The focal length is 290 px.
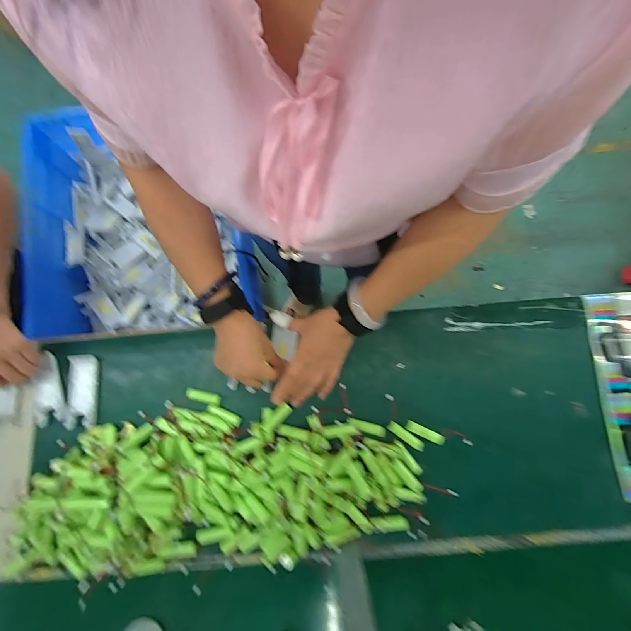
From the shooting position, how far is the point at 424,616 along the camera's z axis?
0.434m

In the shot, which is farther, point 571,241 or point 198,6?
point 571,241

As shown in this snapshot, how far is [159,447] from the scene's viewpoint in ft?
1.419

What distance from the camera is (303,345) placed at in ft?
1.352

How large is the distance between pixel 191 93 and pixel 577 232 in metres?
1.702

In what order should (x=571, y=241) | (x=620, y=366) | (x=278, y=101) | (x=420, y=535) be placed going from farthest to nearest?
(x=571, y=241) → (x=620, y=366) → (x=420, y=535) → (x=278, y=101)

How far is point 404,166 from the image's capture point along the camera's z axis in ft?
0.608

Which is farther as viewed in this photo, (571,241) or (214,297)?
(571,241)

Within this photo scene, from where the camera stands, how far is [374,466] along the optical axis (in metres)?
0.410

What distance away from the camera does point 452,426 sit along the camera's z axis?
0.445 m

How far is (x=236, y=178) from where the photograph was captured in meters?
0.238

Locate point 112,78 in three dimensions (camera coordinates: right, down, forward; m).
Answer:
(-0.128, -0.150, 0.186)

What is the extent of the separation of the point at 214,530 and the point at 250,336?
10.93 inches

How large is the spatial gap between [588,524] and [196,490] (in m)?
0.544

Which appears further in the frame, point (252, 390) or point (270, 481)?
point (252, 390)

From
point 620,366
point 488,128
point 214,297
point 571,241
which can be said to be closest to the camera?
point 488,128

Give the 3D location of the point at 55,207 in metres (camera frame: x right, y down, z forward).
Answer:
(-0.552, -0.229, 0.623)

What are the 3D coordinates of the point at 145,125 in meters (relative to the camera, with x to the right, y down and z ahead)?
(-0.120, -0.135, 0.208)

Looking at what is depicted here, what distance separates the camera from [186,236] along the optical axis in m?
0.350

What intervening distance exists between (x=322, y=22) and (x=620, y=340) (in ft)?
1.991

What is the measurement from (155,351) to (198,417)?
0.130 metres

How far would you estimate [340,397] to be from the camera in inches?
17.81

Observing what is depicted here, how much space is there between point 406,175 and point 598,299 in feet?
1.663
